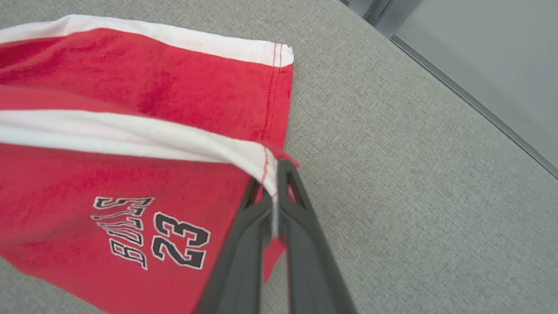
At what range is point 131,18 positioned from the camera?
207mm

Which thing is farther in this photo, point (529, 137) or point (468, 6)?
point (529, 137)

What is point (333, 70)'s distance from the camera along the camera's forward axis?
23.0 centimetres

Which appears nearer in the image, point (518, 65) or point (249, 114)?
point (249, 114)

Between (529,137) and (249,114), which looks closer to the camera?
(249,114)

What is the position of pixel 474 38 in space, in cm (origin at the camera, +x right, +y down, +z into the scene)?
(32.3, -19.6, 44.4)

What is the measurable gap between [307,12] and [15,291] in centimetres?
31.5

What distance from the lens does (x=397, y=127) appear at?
0.230 meters

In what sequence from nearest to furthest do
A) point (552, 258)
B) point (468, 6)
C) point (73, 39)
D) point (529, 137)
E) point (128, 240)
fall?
point (128, 240), point (73, 39), point (552, 258), point (468, 6), point (529, 137)

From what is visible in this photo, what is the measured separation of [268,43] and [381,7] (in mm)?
394

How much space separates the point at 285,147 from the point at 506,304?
8.40 inches

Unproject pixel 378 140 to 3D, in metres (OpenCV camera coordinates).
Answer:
(0.081, -0.014, 0.224)

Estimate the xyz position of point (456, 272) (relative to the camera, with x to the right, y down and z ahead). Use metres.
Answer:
(0.136, 0.089, 0.215)

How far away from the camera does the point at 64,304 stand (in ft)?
0.578

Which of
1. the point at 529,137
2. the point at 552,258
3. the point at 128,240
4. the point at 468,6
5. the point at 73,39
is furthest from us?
the point at 529,137

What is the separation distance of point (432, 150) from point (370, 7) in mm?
404

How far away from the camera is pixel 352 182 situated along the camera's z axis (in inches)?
8.36

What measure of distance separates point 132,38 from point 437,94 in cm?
26.4

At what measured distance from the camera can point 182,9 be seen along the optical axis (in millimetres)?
215

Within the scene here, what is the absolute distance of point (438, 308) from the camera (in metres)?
0.208

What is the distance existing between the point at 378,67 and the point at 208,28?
0.151 m

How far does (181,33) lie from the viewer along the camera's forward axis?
20.9 centimetres

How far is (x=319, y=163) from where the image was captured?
21.0 centimetres
